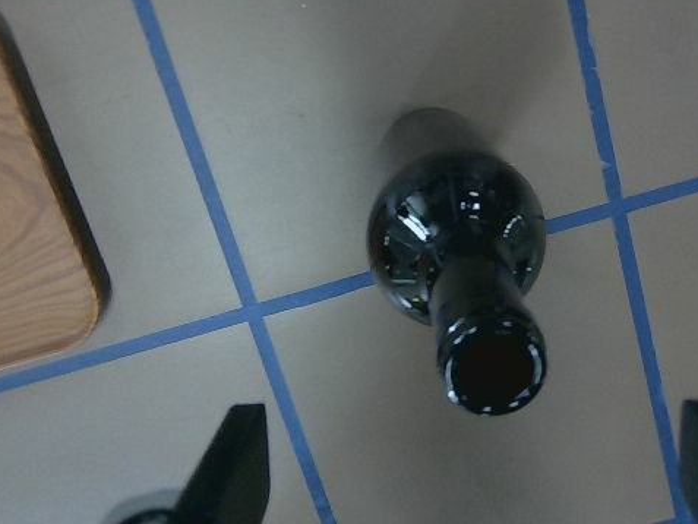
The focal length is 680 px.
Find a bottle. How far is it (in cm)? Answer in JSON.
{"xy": [457, 230], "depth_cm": 24.5}
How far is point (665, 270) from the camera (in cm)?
44.0
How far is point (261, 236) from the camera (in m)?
0.423
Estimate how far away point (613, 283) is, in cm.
44.0
